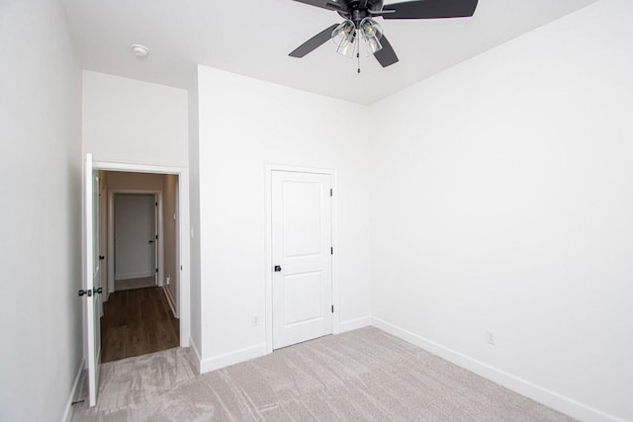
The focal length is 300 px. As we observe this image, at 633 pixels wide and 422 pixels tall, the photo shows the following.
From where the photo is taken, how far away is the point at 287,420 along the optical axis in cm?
221

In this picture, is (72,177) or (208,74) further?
(208,74)

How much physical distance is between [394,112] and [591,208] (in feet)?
7.26

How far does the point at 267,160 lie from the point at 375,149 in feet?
4.96

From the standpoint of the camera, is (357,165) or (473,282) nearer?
(473,282)

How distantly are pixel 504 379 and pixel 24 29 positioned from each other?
12.9ft

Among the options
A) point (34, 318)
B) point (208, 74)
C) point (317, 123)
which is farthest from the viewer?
point (317, 123)

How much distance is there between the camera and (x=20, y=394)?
1.29m

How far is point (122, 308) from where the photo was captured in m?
4.95

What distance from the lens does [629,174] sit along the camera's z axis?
1.96 meters

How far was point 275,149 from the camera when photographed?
3.38 metres

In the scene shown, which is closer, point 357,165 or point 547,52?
point 547,52

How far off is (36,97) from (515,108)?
3316 millimetres

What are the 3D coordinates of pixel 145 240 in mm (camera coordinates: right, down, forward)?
(-4207, 732, 7410)

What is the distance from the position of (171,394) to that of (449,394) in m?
2.31

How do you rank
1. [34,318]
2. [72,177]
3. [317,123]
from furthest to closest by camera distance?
[317,123] → [72,177] → [34,318]

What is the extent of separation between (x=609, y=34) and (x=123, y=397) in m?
4.53

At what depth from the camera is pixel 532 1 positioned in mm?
2064

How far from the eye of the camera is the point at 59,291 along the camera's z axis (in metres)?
2.04

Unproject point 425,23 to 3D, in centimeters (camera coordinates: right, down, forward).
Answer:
(83, -142, 228)

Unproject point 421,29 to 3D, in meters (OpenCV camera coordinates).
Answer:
(0.83, -1.43, 2.36)

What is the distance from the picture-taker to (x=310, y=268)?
11.9 feet

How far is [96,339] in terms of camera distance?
273 cm
